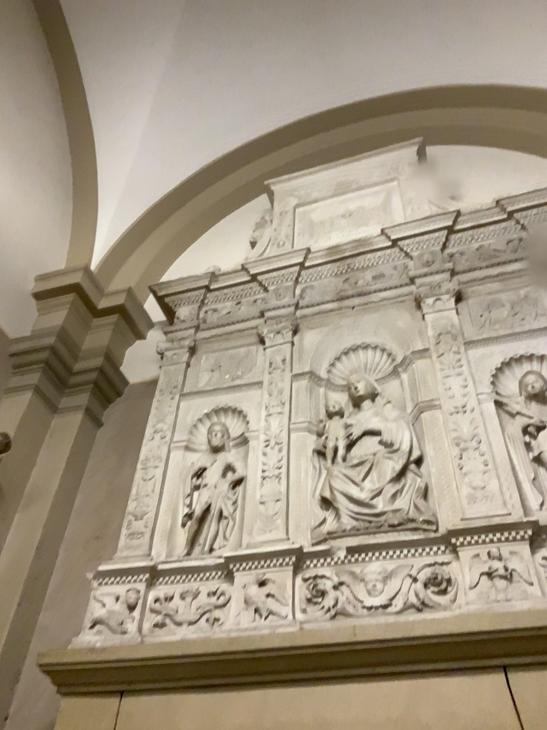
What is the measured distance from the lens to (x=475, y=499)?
7.05ft

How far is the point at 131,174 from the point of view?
419 centimetres

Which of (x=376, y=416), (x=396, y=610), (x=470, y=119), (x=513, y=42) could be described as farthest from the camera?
(x=470, y=119)

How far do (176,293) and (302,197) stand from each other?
102cm

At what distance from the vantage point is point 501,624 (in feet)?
5.65

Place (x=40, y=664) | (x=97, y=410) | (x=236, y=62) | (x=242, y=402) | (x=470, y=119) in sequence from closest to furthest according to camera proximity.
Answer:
(x=40, y=664) → (x=242, y=402) → (x=97, y=410) → (x=470, y=119) → (x=236, y=62)

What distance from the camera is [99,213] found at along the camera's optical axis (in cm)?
406

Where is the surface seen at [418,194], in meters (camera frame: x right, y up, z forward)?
(0.84, 0.99, 3.57)

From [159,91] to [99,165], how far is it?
2.16 ft

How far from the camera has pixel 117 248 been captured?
4.05 meters

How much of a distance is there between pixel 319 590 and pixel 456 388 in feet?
3.25

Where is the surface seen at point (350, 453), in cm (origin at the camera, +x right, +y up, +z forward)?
(30, -36, 245)

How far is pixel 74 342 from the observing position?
11.1ft

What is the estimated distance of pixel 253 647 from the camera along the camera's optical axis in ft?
6.21

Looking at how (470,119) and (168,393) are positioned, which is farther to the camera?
(470,119)

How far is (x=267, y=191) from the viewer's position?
4.10 meters

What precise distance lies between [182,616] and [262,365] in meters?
1.25

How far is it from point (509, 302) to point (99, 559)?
216 cm

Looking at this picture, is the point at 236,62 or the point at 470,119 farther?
the point at 236,62

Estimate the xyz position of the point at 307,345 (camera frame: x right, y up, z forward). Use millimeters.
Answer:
(164, 90, 3031)

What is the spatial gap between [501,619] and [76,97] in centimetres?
405

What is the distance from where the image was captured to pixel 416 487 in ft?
7.45

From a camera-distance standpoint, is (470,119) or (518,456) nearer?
(518,456)
